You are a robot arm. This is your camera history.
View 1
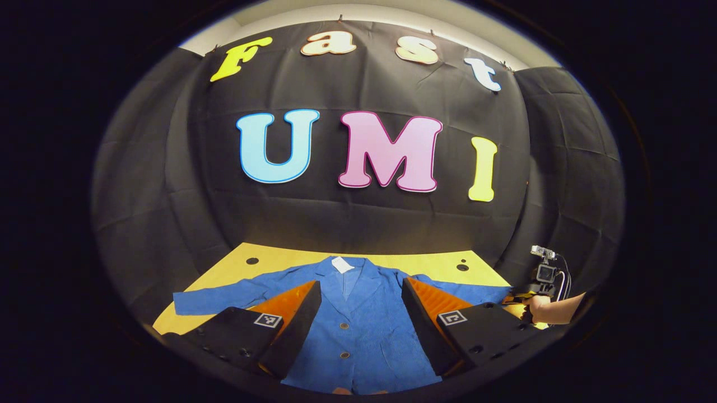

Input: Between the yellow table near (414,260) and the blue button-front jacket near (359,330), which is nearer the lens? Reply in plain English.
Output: In this photo, of the blue button-front jacket near (359,330) and the yellow table near (414,260), the one closer to the camera is the blue button-front jacket.
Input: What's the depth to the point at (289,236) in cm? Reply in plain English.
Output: Measured from the camera, the point at (289,236) is 69.1 cm away.
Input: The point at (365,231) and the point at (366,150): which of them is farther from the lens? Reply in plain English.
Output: Depth comparison of the point at (365,231) and the point at (366,150): the farther is the point at (365,231).
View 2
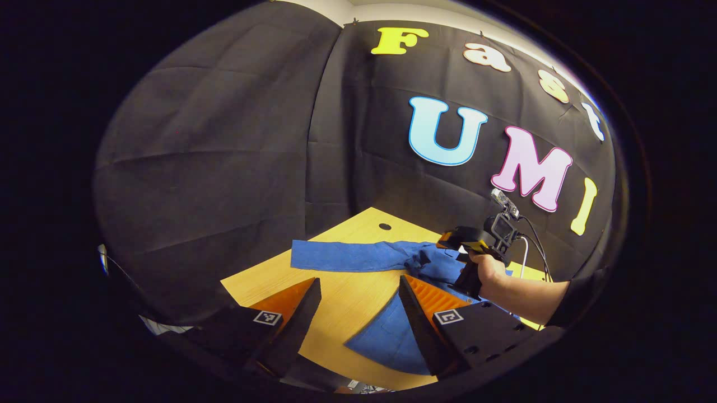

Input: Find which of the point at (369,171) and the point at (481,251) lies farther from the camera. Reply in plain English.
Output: Between the point at (481,251) and the point at (369,171), the one that lies farther from the camera is the point at (369,171).
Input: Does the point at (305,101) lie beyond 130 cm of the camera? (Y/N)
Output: N
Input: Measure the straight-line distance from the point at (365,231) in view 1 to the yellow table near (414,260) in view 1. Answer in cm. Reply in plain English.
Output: The Euclidean distance from the point at (365,231) in view 1 to the yellow table near (414,260) in view 1 measures 23.5 cm.
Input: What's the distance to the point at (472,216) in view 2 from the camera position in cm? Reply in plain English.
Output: The depth of the point at (472,216) in view 2 is 66.9 cm.
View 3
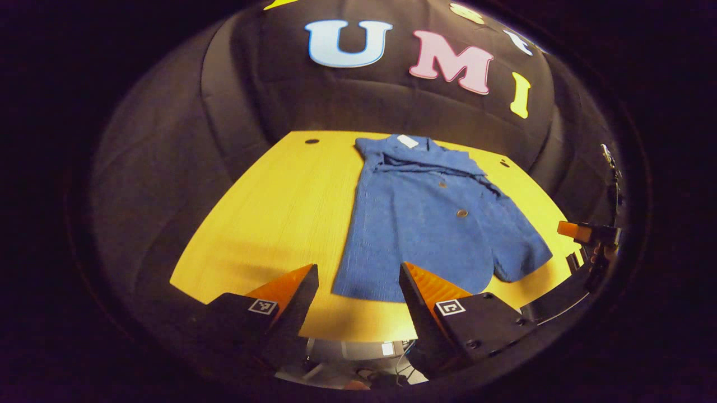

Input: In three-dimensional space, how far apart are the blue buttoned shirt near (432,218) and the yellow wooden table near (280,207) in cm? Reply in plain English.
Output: The distance of the blue buttoned shirt near (432,218) from the yellow wooden table near (280,207) is about 30.1 cm.
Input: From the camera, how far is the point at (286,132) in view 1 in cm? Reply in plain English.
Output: The point at (286,132) in view 1 lies at roughly 56.5 cm from the camera.
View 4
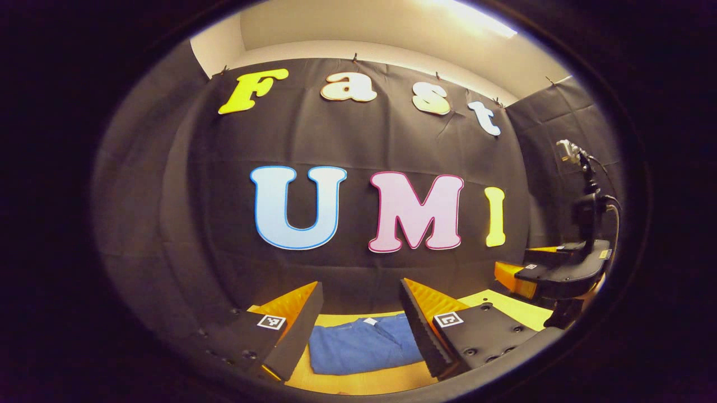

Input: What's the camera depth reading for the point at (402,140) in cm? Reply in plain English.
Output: The camera is separated from the point at (402,140) by 59.6 cm.
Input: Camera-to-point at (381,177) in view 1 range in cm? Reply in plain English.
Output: Relative to the camera, the point at (381,177) in view 1 sits at a depth of 60.3 cm.
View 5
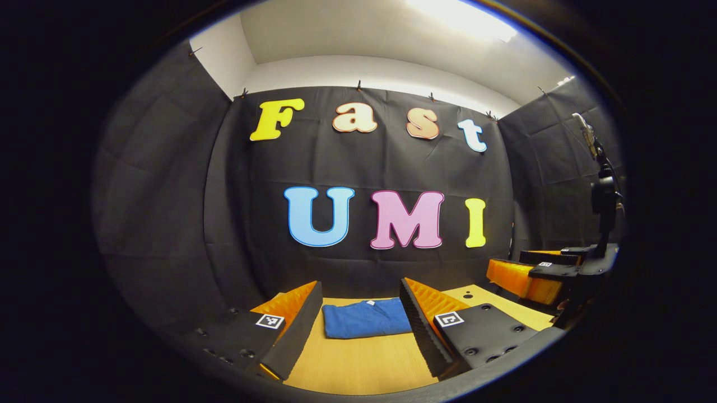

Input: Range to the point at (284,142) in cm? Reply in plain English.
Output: Relative to the camera, the point at (284,142) sits at a depth of 81.1 cm.
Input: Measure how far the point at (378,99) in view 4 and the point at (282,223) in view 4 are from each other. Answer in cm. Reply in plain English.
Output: As the crow flies, the point at (378,99) in view 4 to the point at (282,223) in view 4 is 64.0 cm.
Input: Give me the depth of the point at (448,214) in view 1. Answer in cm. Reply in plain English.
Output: Relative to the camera, the point at (448,214) in view 1 sits at a depth of 63.4 cm.
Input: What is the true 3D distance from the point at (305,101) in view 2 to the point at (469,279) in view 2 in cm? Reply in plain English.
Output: A string stretched from the point at (305,101) in view 2 to the point at (469,279) in view 2 would measure 93.6 cm.
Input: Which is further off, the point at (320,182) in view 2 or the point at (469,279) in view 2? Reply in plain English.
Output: Ranking the point at (320,182) in view 2 and the point at (469,279) in view 2 by depth, the farther comes out as the point at (320,182) in view 2.
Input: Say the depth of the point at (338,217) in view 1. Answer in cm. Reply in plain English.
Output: Relative to the camera, the point at (338,217) in view 1 sits at a depth of 68.2 cm.
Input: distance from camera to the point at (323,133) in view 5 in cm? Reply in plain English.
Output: The distance between the lens and the point at (323,133) in view 5 is 83.8 cm.
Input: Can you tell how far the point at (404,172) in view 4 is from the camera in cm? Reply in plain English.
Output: Measured from the camera, the point at (404,172) in view 4 is 59.2 cm away.
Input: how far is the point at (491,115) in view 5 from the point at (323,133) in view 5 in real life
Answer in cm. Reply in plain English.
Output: The 3D distance between the point at (323,133) in view 5 and the point at (491,115) in view 5 comes to 124.7 cm.
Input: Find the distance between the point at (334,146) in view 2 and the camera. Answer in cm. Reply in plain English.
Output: Looking through the camera, the point at (334,146) in view 2 is about 81.7 cm away.
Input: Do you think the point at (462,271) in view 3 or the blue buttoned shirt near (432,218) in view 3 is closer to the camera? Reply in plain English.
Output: In the comparison between the point at (462,271) in view 3 and the blue buttoned shirt near (432,218) in view 3, the closer to the camera is the point at (462,271) in view 3.
